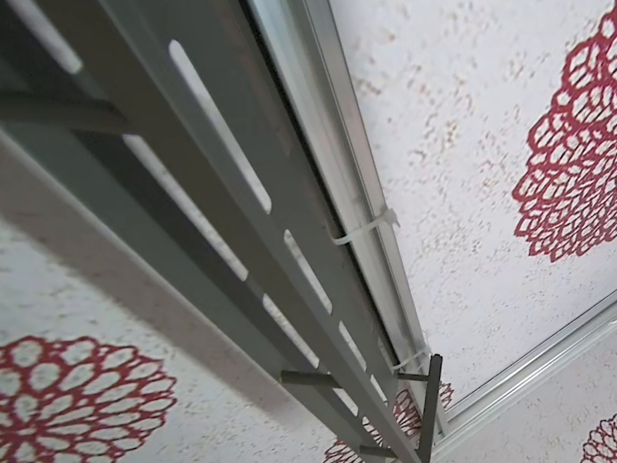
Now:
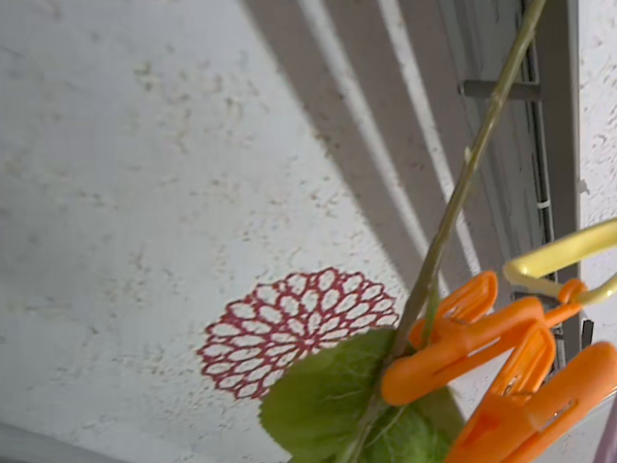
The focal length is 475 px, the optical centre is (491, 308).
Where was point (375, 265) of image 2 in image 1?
[112, 325]
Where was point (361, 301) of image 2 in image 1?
[103, 370]
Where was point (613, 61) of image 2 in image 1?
[414, 60]
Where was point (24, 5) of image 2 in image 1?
out of view
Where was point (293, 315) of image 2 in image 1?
out of view
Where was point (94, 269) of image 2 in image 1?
out of view
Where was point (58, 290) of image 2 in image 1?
out of view
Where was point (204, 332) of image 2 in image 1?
out of view
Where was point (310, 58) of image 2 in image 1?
out of view
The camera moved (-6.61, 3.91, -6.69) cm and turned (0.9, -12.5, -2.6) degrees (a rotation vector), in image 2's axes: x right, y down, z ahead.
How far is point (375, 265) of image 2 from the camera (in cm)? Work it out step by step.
In image 1: (112, 325)
Lens distortion: small
Without the rotation = (112, 325) rotated by (-0.9, 12.5, 2.6) degrees = (258, 317)
Parallax in x = 258 - 375 = -117 px
Pixels from centre = 258 - 491 = -233 px
Depth = (focal length * move right - pixels from centre * move ahead) / parallax = (475 * (-6.61) - (-233) * (-6.69)) / (-117) = (-3139.75 - 1558.77) / (-117) = -4698.52 / (-117) = 40.2 cm
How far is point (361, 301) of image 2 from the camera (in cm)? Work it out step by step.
In image 1: (103, 370)
Lens distortion: small
Without the rotation = (103, 370) rotated by (-0.9, 12.5, 2.6) degrees = (249, 356)
Parallax in x = 249 - 361 = -112 px
Pixels from centre = 249 - 491 = -242 px
Depth = (focal length * move right - pixels from centre * move ahead) / parallax = (475 * (-6.61) - (-242) * (-6.69)) / (-112) = (-3139.75 - 1618.98) / (-112) = -4758.73 / (-112) = 42.5 cm
